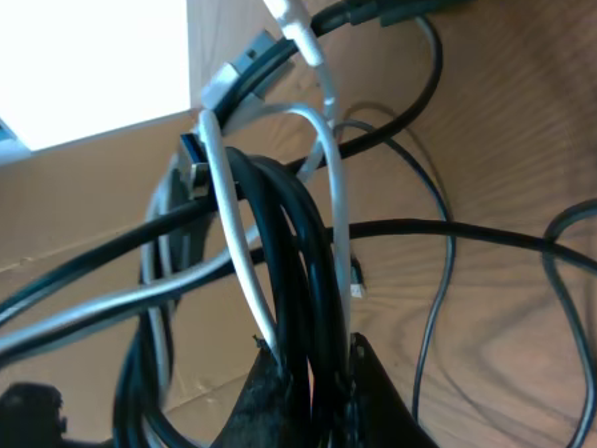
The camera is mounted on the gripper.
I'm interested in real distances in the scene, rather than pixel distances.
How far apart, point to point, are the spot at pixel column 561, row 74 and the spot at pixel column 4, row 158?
~1048 millimeters
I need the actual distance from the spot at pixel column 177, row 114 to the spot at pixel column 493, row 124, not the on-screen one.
~934 millimeters
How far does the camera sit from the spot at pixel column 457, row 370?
~299 millimeters
